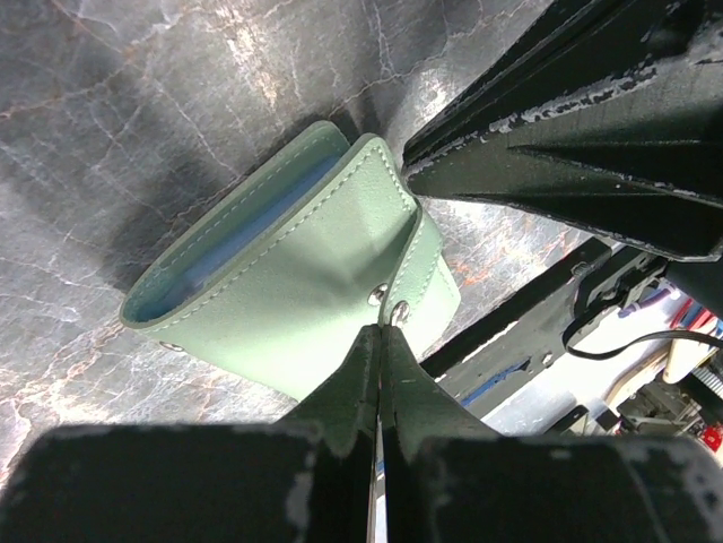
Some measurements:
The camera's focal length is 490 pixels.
I need to know if pixel column 142, row 393 is closer than 390 millimeters to the camera. -> yep
Measured from the camera, is pixel column 414, row 432 farther than pixel column 19, row 283? -> nope
I need the actual distance from pixel column 414, row 432 to pixel column 5, row 240, not the on-screen one. -> Around 95 millimeters, point to point.
Based on this photo, what's the distance between pixel column 479, row 255 and pixel column 450, row 35? -> They're about 107 millimeters apart.
How much farther away does pixel column 450, row 35 sit than pixel column 5, row 240? -> Approximately 25 millimeters.
Pixel column 479, row 255: more than 140 millimeters from the lens or not? -> yep
the depth at pixel column 67, row 165? -> Estimated at 103 millimeters.
In the actual world, pixel column 67, row 165 is how far from pixel column 19, row 283? -> Around 32 millimeters, point to point.
